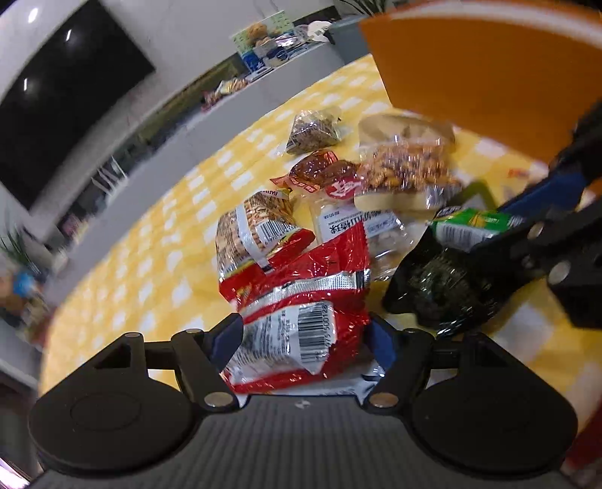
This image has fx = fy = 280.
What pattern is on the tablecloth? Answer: Checked
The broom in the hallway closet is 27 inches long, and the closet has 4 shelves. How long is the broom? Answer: The broom is 27 inches long.
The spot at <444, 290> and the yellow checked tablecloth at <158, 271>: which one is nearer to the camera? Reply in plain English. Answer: I'd say the spot at <444, 290>.
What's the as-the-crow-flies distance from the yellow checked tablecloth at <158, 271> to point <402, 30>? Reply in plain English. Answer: Approximately 0.381 m.
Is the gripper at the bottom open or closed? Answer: Open
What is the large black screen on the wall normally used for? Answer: Watching videos or shows
